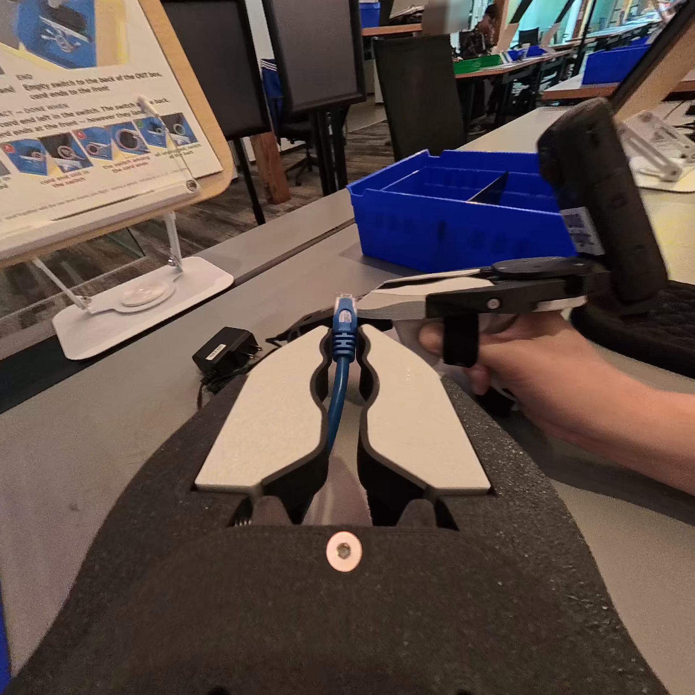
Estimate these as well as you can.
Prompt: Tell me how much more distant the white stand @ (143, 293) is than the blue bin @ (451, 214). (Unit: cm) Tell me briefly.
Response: Approximately 10.6 centimeters.

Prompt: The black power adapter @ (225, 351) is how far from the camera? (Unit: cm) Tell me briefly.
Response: Estimated at 29.2 centimeters.

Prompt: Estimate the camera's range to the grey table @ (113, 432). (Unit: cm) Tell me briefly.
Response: 26.8 centimeters from the camera.

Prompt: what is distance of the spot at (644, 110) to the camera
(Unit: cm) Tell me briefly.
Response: Somewhere near 65.8 centimeters.

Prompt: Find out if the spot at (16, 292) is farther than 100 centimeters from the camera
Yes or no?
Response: yes

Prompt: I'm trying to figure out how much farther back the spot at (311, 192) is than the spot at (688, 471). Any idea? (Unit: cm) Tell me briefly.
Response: Around 298.6 centimeters deeper.

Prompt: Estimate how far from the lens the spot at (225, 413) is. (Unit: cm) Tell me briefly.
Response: Depth: 8.1 centimeters.

